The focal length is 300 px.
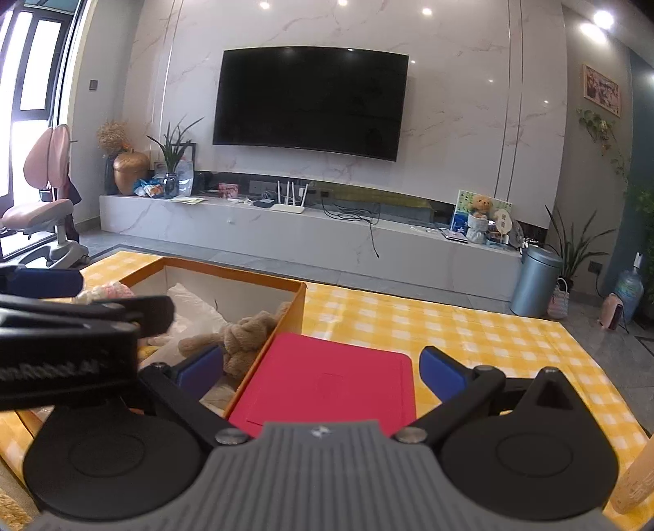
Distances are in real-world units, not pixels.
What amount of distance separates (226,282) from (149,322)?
26.8 centimetres

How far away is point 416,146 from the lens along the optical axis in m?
1.707

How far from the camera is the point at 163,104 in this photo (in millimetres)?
1854

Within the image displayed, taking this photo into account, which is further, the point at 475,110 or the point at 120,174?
the point at 120,174

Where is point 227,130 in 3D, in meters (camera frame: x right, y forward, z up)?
(-0.616, 1.778, 0.944)

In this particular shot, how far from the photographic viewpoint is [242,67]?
62.93 inches

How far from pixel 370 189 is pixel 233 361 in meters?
1.777

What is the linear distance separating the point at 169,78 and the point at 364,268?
80.06 inches

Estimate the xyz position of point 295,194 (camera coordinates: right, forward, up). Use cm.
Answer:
(-16.7, 191.2, 51.8)

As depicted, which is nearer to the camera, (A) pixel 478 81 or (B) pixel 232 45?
(A) pixel 478 81

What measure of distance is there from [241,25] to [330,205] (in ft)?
4.894

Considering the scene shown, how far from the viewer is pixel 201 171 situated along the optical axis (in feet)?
6.607

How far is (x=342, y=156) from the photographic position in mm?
1813

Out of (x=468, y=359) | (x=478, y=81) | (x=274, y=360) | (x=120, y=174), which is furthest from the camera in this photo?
(x=120, y=174)

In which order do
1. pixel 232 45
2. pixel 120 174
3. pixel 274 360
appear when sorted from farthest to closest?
pixel 120 174 > pixel 232 45 > pixel 274 360

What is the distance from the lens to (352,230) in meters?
1.710

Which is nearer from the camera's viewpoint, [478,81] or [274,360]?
[274,360]

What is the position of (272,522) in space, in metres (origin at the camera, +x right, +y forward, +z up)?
(-0.008, 0.040, -0.042)

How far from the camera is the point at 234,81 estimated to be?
5.383 ft

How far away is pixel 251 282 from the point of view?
0.374 metres

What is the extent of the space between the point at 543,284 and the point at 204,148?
7.685ft

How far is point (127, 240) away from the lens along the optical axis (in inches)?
75.61

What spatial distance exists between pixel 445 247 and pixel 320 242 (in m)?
0.721
